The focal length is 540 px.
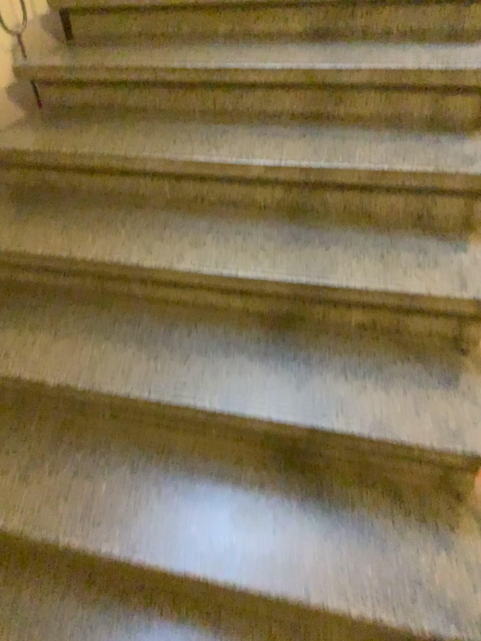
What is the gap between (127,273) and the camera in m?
1.50

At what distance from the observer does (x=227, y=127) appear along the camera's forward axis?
1.69 meters

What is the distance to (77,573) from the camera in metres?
1.26

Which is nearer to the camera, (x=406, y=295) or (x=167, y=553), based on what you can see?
(x=167, y=553)

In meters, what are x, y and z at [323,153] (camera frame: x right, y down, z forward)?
(0.24, -0.46, 1.53)

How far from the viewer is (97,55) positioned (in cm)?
190

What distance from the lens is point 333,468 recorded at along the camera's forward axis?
49.6 inches

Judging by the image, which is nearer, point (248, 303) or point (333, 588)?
point (333, 588)

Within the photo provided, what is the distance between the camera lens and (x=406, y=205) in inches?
56.3

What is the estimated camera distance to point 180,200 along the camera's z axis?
1.63 m

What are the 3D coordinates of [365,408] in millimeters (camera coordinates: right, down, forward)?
(279, 209, 1184)

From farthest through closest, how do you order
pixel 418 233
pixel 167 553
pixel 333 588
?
pixel 418 233
pixel 167 553
pixel 333 588

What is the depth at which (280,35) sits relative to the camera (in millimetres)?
1857

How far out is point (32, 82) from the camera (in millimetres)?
1913

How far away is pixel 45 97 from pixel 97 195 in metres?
0.50

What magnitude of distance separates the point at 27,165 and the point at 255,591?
1480 millimetres

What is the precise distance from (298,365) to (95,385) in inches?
19.8

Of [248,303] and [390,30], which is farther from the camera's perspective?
[390,30]

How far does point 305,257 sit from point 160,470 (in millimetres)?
641

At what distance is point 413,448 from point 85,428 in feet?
2.72

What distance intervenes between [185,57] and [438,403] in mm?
1394

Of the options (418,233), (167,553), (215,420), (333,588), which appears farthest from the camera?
(418,233)

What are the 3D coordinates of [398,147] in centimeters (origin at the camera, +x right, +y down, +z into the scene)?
(45, -47, 152)
